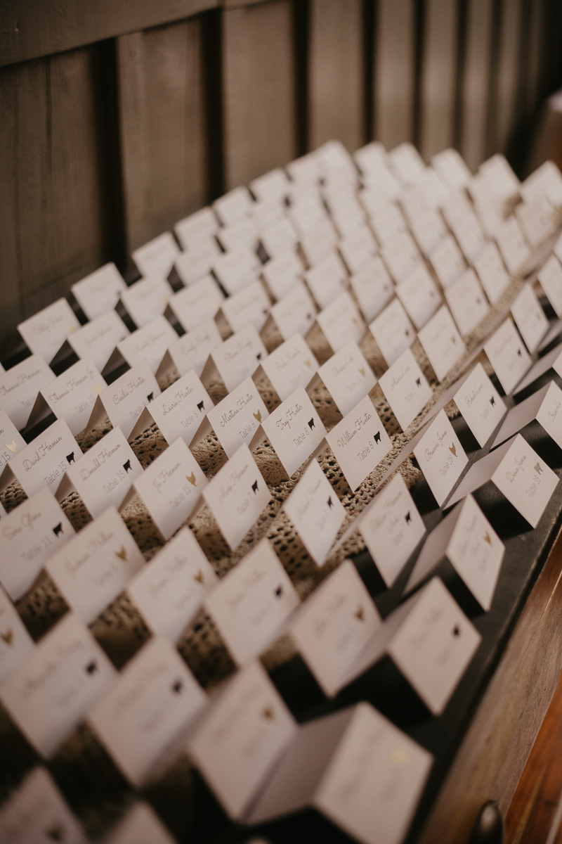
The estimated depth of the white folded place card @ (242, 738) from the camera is 0.371 m.
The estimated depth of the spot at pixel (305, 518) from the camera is 0.447 m.
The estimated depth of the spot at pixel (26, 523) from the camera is 0.432 m.
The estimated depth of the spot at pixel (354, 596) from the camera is 0.413 m.
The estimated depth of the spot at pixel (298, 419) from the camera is 0.503 m.
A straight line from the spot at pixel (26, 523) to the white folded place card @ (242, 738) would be 0.138 m long.
